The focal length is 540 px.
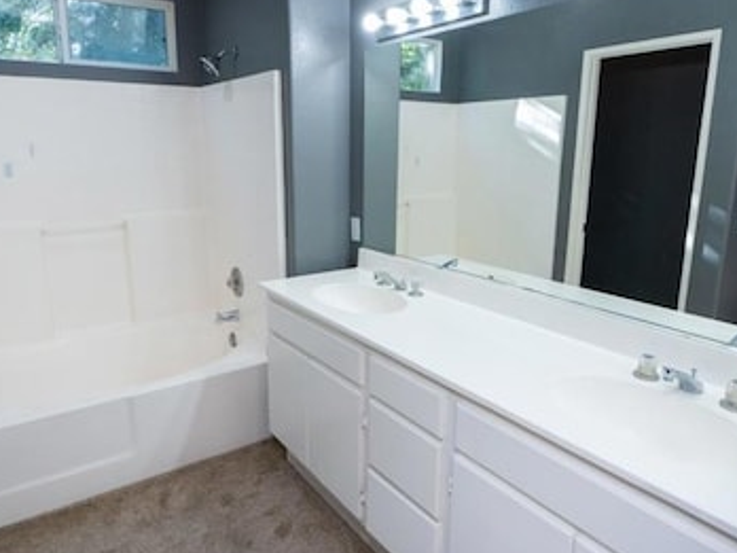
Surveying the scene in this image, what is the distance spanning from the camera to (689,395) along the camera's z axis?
1388mm

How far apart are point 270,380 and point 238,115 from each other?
1.37 meters

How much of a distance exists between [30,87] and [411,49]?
76.6 inches

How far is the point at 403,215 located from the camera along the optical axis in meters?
2.45

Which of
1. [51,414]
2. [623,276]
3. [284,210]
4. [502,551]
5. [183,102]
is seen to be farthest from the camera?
[183,102]

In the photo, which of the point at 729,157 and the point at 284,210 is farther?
the point at 284,210

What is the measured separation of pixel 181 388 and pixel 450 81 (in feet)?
5.69

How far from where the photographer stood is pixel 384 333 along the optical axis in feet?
5.93

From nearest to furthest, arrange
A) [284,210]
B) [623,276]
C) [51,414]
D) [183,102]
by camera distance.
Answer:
[623,276], [51,414], [284,210], [183,102]

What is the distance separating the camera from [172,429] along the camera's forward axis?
2.41 metres

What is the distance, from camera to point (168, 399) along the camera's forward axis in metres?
2.37

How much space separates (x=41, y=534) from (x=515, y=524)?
5.91ft

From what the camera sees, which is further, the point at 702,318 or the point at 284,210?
the point at 284,210

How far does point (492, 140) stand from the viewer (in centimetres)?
200

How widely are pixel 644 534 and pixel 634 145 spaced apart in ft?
3.57

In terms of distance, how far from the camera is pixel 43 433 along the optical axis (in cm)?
211

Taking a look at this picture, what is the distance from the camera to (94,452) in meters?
2.23

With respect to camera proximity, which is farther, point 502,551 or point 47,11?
point 47,11

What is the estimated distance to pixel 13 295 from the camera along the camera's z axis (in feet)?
9.28

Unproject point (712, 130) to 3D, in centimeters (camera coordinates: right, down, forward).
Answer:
(91, -39, 145)

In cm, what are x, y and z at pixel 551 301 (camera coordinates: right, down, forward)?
(61, 8, 182)

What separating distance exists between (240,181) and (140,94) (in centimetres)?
79

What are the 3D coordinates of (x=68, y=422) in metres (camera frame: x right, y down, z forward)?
(-1.20, 0.58, 2.15)
